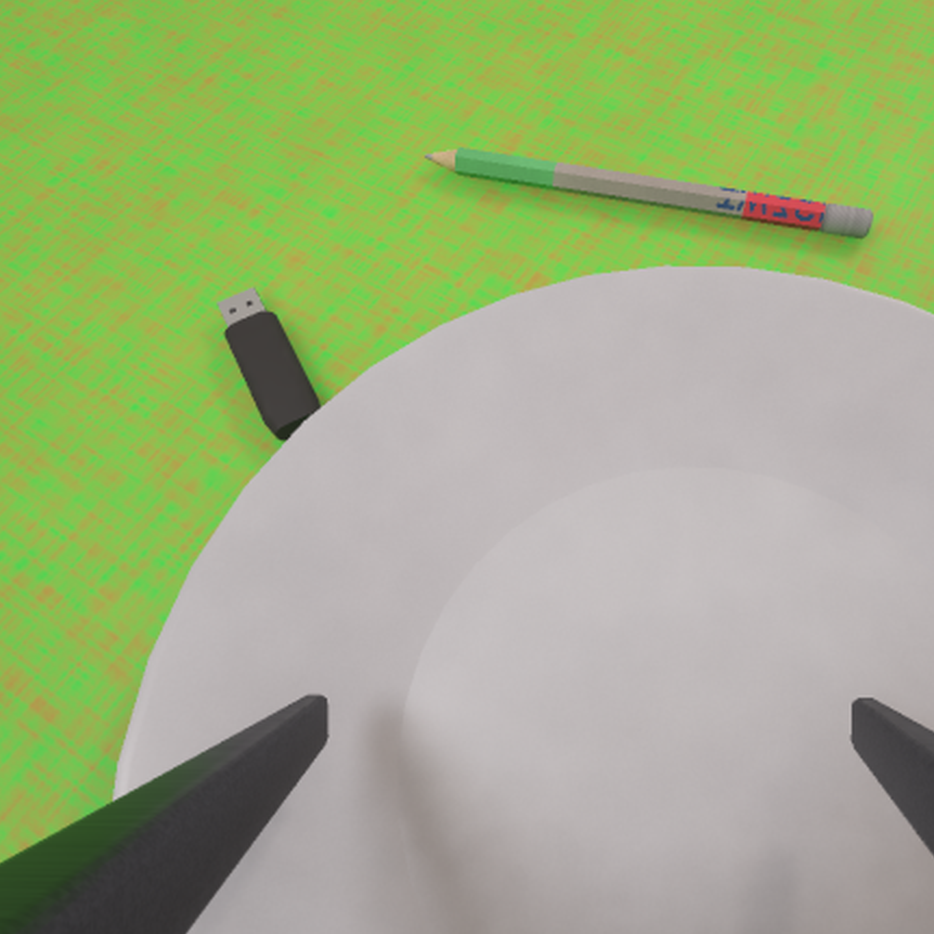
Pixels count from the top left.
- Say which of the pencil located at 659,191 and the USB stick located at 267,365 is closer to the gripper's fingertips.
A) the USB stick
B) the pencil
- A
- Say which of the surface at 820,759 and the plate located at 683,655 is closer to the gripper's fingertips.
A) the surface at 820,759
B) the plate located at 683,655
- B
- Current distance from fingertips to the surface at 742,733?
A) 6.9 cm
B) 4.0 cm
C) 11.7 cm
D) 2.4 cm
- B
